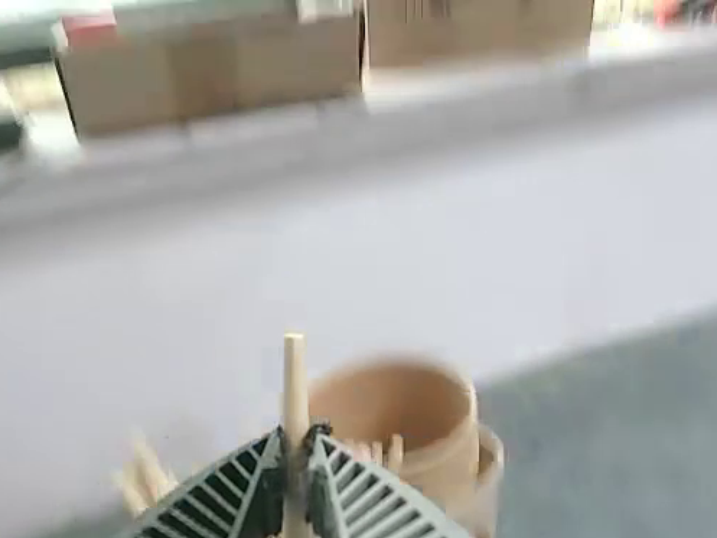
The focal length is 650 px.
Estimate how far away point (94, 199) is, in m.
0.397
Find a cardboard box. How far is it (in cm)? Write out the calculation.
Location: (178, 72)
Opposite edges: (66, 91), (358, 45)
Span in the image = √((358 - 66)² + (91 - 45)²) = 296 px
Actual span ≈ 17.3 cm
Depth = focal length · actual span / span in the image = 650 · 17.3 / 296 = 38.0 cm
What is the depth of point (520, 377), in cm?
60.7
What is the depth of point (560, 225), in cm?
55.5
